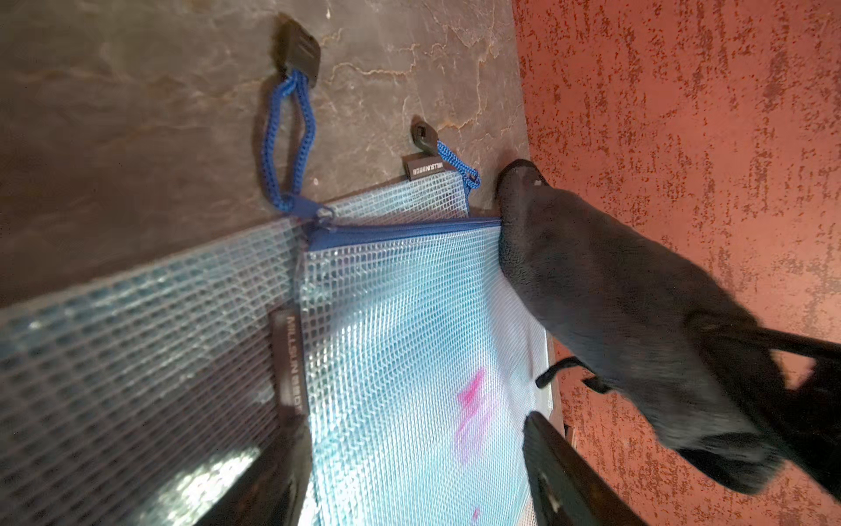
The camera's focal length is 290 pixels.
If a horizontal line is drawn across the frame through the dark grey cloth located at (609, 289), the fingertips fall below it.
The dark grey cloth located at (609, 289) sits 18cm from the gripper's fingertips.
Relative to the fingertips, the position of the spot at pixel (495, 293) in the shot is higher.
